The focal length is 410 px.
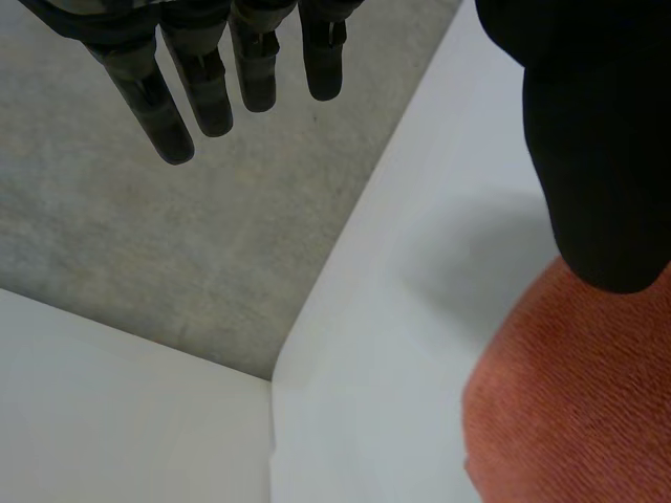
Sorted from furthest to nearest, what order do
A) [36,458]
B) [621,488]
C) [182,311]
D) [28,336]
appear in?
[182,311] → [28,336] → [36,458] → [621,488]

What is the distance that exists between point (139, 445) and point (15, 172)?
34.5 centimetres

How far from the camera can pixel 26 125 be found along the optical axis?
462mm

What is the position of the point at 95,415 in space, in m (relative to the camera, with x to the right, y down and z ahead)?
(-0.233, 0.155, 0.395)

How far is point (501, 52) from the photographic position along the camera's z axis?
0.347m

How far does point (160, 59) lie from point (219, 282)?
279 mm

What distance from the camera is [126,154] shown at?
19.31 inches

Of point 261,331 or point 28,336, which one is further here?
point 261,331

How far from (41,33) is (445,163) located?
0.451 meters

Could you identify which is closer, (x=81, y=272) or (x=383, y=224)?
(x=383, y=224)

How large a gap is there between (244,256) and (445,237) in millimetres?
323

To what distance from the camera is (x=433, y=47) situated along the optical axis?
52.1 centimetres

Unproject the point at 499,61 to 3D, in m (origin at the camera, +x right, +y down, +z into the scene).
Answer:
(0.137, -0.163, 0.343)

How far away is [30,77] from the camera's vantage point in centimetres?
45.0

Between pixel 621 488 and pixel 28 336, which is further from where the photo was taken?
pixel 28 336

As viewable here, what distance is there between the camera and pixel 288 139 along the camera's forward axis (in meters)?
0.521

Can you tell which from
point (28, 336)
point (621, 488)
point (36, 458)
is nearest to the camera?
point (621, 488)

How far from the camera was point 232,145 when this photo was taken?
510 mm

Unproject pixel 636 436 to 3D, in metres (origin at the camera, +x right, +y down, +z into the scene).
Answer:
(0.097, 0.058, 0.131)

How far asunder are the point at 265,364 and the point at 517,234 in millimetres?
455

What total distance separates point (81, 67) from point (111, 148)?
9.0 cm

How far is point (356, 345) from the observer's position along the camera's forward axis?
0.362 meters

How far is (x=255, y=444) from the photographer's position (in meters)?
0.453
